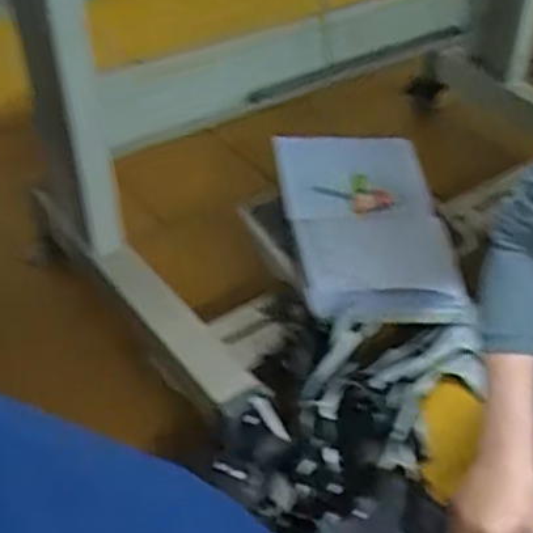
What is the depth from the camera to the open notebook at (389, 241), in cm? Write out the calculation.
Edges: (271, 140), (470, 319)
Real size across the line of sight: about 34.8 cm
Size in the image = sqrt((470 - 271)^2 + (319 - 140)^2) = 268 px
Focal length: about 770 px
Distance = focal length * real size / size in the image = 770 * 34.8 / 268 = 100.0 cm
